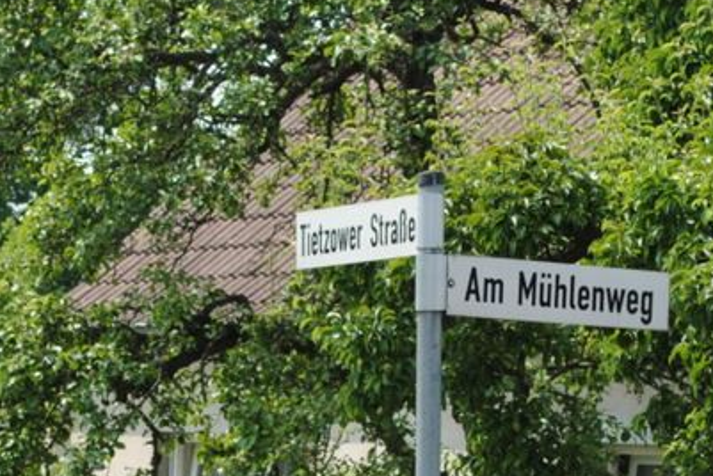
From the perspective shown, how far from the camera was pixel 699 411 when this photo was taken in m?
8.28

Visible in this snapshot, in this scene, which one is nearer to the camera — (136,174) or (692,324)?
(692,324)

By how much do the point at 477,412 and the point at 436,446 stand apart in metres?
2.95

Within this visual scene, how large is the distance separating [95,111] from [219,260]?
610 centimetres

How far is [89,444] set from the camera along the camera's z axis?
11.2 meters

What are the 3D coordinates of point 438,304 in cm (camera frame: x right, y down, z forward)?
(22, 18, 586)

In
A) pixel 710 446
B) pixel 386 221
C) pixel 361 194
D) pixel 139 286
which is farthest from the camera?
pixel 139 286

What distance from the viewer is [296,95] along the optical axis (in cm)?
1190

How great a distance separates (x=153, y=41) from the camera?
1172cm

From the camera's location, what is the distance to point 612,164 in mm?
8291

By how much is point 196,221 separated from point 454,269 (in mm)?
6269

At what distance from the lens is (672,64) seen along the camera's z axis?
8.51m

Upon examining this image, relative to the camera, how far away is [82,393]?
11.1m

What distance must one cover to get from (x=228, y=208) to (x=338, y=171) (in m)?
1.04

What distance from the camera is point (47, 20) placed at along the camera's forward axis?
38.8ft

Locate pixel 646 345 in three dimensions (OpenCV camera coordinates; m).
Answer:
(1.06, 0.39, 8.04)

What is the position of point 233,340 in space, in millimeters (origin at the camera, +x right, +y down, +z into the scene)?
(-667, 555, 11936)

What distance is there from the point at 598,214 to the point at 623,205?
35 cm

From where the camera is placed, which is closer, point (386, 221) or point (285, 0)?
point (386, 221)

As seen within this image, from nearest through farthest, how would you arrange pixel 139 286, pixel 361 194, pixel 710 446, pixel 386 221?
pixel 386 221 < pixel 710 446 < pixel 361 194 < pixel 139 286

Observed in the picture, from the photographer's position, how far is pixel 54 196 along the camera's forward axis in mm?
11853

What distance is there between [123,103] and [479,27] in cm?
196

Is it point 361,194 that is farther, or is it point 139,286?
point 139,286
